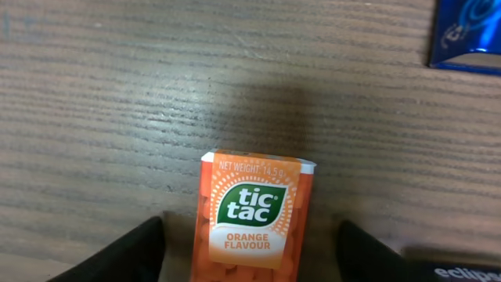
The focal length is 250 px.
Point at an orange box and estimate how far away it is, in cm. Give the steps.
Location: (254, 184)
Edge pixels: (197, 214), (305, 224)
Size in the image = √((305 - 197)² + (224 - 214)²) = 108 px
Real size ≈ 3.5 cm
Distance = focal length · real size / size in the image = 250 · 3.5 / 108 = 8.1 cm
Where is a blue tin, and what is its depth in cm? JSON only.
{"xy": [466, 43], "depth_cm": 8.1}
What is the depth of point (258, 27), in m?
0.096
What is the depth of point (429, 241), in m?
0.101
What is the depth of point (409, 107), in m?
0.099
